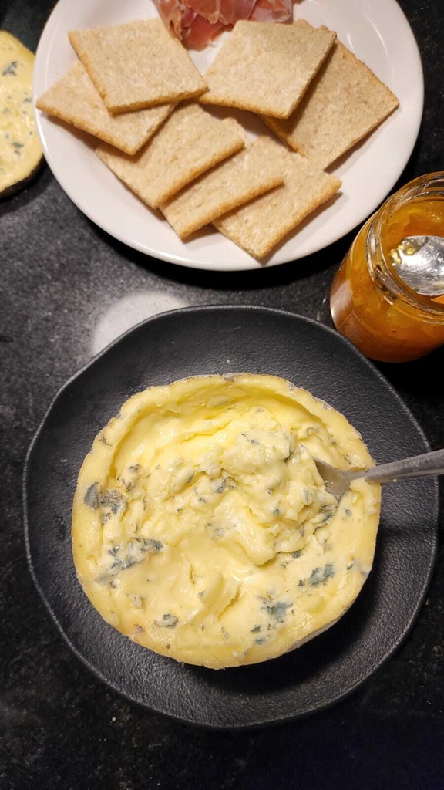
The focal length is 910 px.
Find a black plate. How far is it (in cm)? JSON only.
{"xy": [226, 354], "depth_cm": 47.4}
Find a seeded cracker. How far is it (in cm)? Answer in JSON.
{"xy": [173, 154], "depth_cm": 47.8}
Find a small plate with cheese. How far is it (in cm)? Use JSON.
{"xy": [227, 516], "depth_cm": 41.5}
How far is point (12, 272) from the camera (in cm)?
49.8
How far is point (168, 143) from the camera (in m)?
0.481
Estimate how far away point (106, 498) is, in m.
0.406
